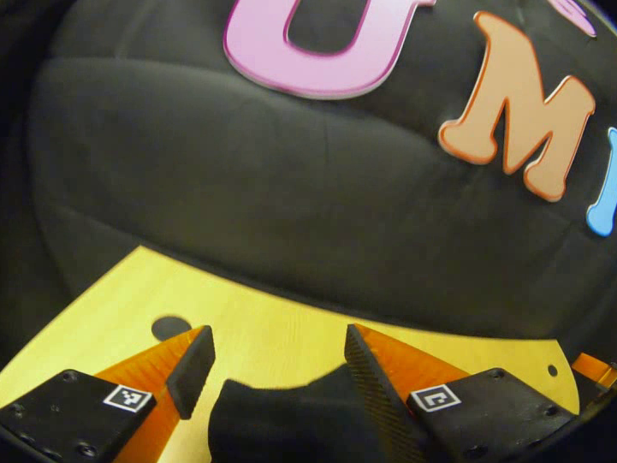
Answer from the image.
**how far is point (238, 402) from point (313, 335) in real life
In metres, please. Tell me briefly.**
Roughly 0.173 metres in a straight line.

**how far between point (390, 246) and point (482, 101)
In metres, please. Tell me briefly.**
Roughly 0.284 metres in a straight line.

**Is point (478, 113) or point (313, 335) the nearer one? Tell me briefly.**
That's point (478, 113).

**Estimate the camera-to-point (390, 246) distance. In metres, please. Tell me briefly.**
Around 0.410 metres.

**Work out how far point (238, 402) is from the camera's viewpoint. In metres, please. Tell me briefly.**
The camera is 0.247 metres from point (238, 402).

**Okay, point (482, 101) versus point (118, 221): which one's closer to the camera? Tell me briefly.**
Point (482, 101).

